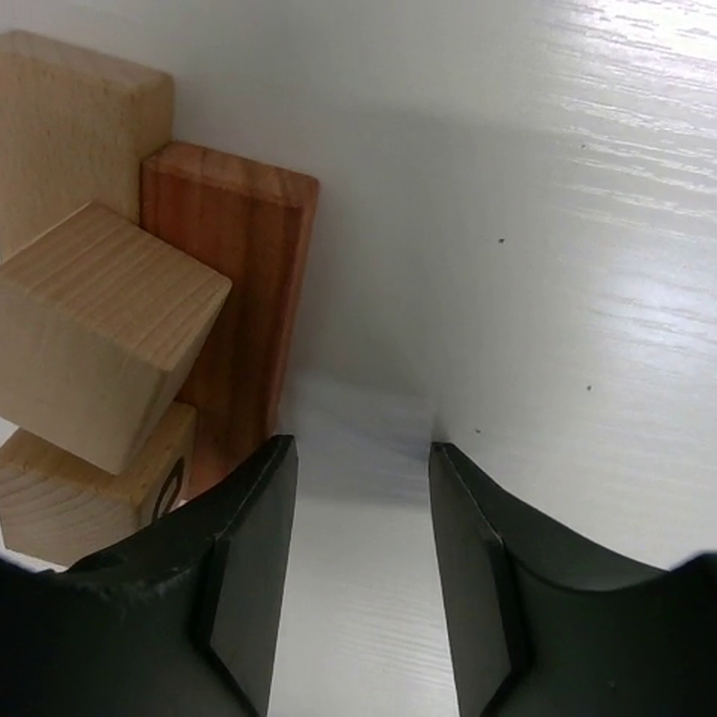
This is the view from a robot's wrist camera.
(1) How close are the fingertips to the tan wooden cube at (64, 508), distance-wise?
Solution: 0.067 m
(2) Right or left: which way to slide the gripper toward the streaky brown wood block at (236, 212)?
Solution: left
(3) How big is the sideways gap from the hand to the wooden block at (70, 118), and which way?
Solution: left by 0.048 m
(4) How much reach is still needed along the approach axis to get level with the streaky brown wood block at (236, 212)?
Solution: 0.007 m
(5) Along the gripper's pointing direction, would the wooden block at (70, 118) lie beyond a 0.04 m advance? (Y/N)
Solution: N
